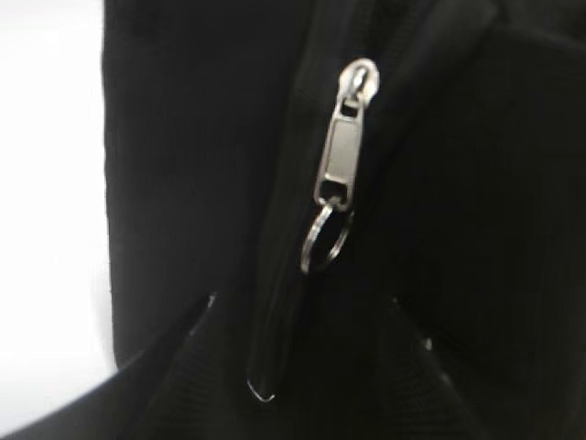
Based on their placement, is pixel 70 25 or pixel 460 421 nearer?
pixel 460 421

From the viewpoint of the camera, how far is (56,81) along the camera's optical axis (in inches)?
12.55

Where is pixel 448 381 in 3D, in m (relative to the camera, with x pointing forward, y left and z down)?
(0.078, -0.026, 0.030)

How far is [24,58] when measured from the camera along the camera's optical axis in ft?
1.12

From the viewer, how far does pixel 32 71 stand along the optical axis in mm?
326

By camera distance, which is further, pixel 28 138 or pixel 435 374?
pixel 28 138

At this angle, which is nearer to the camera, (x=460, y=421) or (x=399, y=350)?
(x=460, y=421)

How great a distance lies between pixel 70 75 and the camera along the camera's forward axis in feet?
1.07

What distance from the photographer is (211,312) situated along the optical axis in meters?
0.10

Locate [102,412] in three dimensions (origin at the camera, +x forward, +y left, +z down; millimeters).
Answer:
(67, 29, 30)

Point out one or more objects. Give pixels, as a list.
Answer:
- zipper (338, 157)

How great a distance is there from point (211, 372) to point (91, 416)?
0.128ft

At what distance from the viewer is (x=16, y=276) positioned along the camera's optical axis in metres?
0.20

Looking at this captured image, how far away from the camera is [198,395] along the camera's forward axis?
9.1 cm

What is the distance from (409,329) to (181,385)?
48 mm

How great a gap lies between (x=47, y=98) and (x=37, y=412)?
7.99 inches

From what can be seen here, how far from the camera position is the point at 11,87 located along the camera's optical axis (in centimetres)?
30.5
